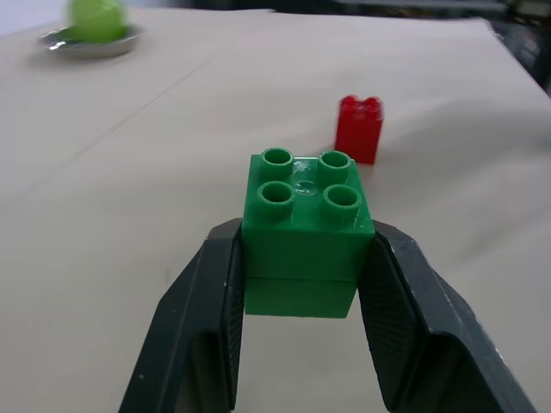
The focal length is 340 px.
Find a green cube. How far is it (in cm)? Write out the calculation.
Location: (308, 232)
Edges: (242, 230), (373, 236)
Span in the image = √((373 - 242)² + (236 - 230)²) = 131 px
Physical span ≈ 3.1 cm
Distance from the camera = focal length × physical span / span in the image = 340 × 3.1 / 131 = 8.0 cm
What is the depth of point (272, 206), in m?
0.080
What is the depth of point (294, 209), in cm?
8.5
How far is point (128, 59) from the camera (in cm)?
46.8
